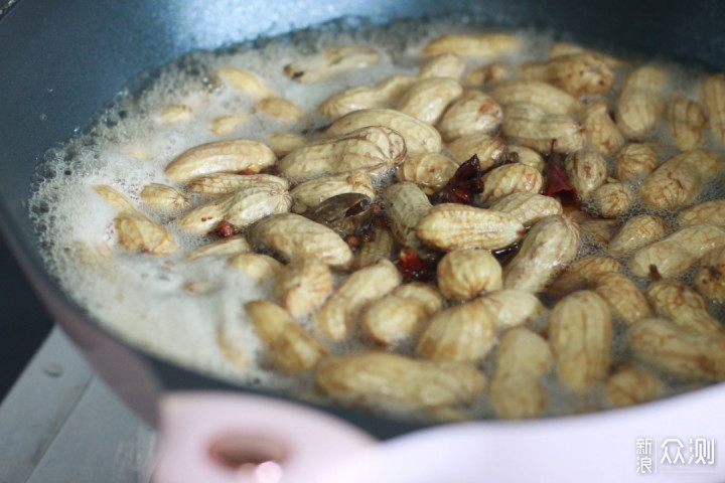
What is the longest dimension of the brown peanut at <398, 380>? It's about 1.6 inches long.
